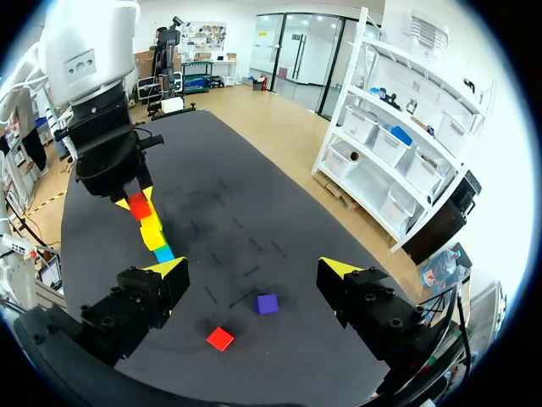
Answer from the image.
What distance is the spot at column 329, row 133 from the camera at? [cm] 142.8 centimetres.
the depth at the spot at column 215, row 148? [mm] 563 millimetres.
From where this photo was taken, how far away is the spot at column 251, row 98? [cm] 305.3 centimetres.
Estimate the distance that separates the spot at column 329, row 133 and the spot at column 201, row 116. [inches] 44.9 inches.
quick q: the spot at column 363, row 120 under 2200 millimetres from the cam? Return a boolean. True
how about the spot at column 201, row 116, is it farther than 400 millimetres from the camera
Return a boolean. True
